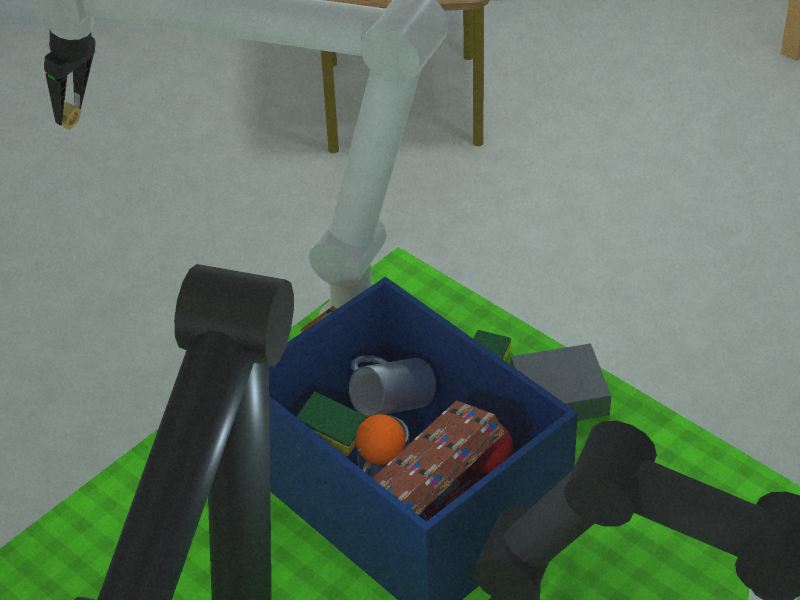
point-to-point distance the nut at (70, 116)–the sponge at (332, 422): 0.71 m.
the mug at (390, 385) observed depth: 2.54 m.
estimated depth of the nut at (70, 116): 2.81 m.
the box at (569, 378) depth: 2.71 m.
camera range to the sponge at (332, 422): 2.52 m.
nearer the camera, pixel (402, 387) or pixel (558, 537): Pixel (558, 537).
